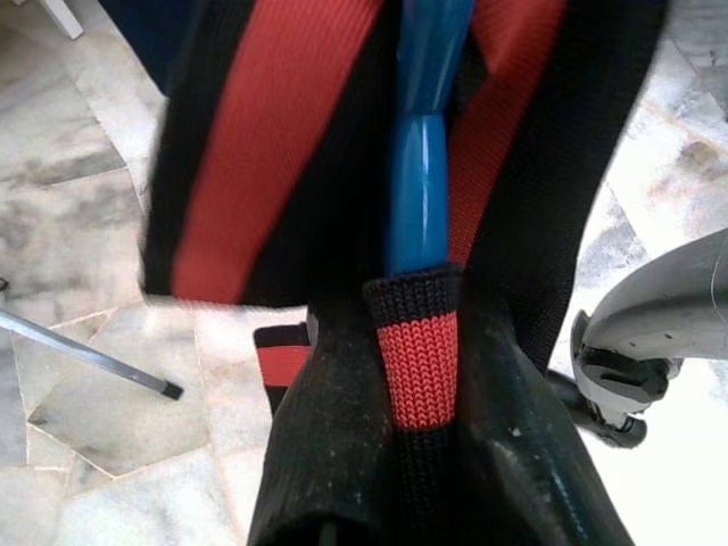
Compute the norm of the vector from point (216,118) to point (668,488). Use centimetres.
89.8 centimetres.
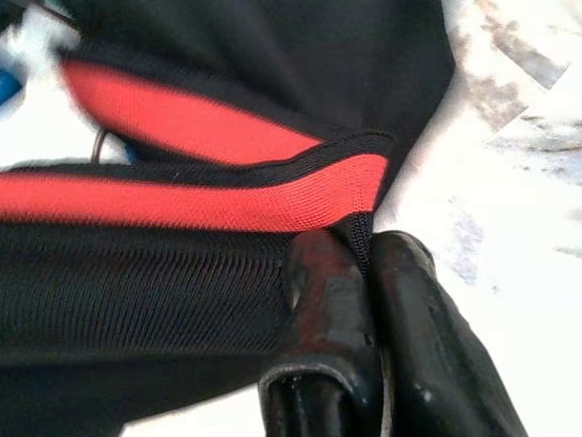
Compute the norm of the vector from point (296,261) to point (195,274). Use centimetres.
2.9 centimetres.
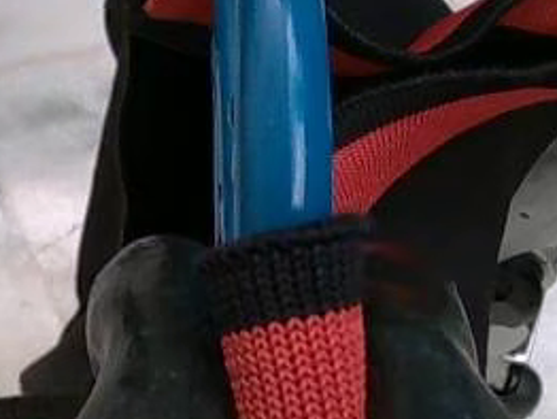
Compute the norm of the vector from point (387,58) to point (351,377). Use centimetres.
6.8 centimetres.
